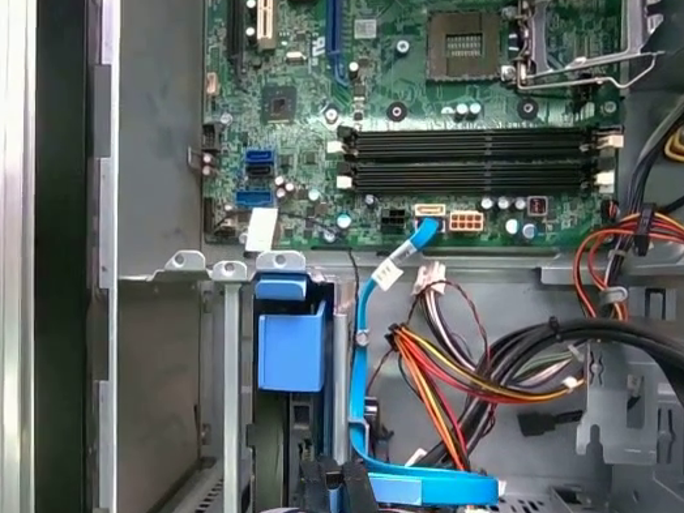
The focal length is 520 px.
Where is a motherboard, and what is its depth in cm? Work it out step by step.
Location: (383, 98)
Opposite edges: (204, 108), (621, 108)
Size in the image = 621 - 204 = 417 px
Physical size ≈ 24.6 cm
Distance from the camera = focal length * physical size / size in the image = 520 * 24.6 / 417 = 30.7 cm
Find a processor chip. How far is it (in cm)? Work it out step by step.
Location: (464, 39)
Opposite edges: (428, 45), (498, 47)
Size in the image = sqrt((498 - 428)^2 + (47 - 45)^2) = 70 px
Physical size ≈ 4.0 cm
Distance from the camera = focal length * physical size / size in the image = 520 * 4.0 / 70 = 29.7 cm
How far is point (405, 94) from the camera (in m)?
0.31
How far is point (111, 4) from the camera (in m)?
0.17
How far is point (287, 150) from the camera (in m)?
0.32
